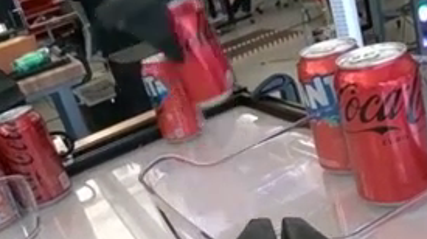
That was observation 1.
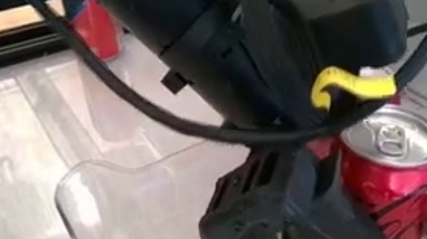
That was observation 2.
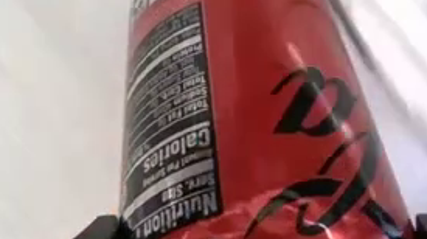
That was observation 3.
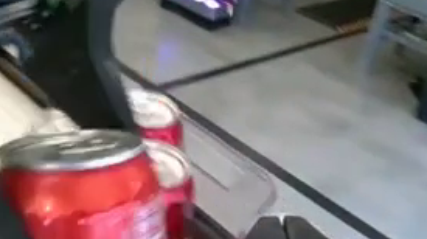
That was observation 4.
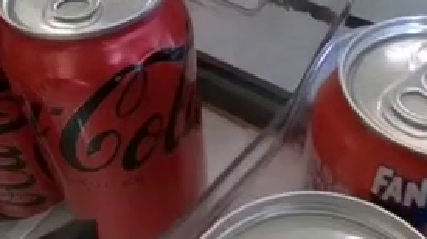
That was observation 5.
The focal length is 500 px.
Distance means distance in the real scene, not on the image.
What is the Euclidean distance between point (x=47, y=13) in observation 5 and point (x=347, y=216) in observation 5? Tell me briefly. Roughly 108 millimetres.
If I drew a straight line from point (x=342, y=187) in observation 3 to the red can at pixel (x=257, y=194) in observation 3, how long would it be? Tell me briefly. Close to 16 millimetres.
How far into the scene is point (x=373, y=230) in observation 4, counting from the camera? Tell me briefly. 1917 millimetres or so.
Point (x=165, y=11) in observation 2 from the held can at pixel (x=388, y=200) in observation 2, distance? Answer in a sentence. My estimate is 156 millimetres.
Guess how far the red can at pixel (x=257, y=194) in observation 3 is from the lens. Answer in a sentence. The depth is 90 millimetres.
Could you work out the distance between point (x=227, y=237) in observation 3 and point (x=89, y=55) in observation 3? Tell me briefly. Estimated: 206 millimetres.
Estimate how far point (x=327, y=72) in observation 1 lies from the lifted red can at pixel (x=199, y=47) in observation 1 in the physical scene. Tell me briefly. Roughly 208 millimetres.
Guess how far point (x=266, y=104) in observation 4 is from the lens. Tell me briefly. Roughly 2679 millimetres from the viewpoint.
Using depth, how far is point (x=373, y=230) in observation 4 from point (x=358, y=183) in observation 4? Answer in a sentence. I get 300 millimetres.
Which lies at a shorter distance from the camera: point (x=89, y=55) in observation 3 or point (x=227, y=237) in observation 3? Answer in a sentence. Point (x=227, y=237) in observation 3 is closest.
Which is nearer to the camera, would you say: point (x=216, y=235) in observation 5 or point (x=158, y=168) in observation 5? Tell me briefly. Going with point (x=216, y=235) in observation 5.
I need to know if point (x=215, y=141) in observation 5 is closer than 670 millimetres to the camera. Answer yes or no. Yes.
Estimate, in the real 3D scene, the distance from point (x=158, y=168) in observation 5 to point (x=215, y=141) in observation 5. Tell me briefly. Roughly 95 millimetres.
